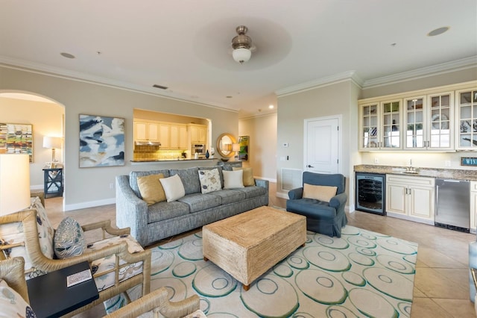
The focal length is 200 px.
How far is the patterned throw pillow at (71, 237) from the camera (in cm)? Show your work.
Edge pixels: (69, 216), (69, 257)
Real size ≈ 30.9 cm
Size in the image = 257 − 216 = 41 px
Distance = focal length × real size / size in the image = 200 × 30.9 / 41 = 150.7 cm
